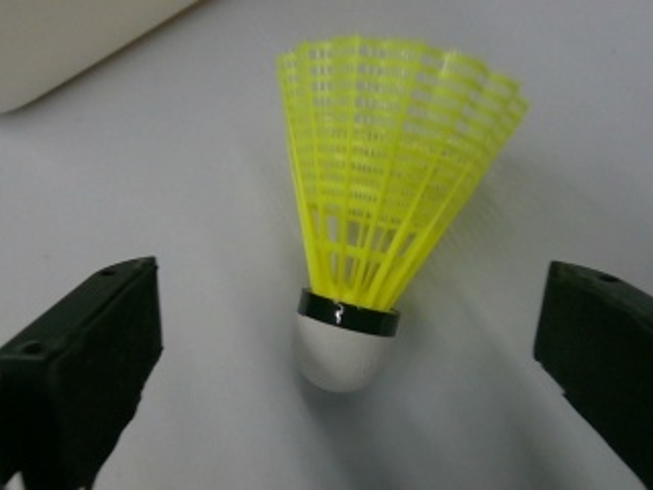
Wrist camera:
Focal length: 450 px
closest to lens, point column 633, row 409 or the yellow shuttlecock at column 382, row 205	Point column 633, row 409.
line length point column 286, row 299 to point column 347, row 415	1.5 in.
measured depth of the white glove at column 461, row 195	Not in view.
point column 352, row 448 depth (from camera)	4.8 in.
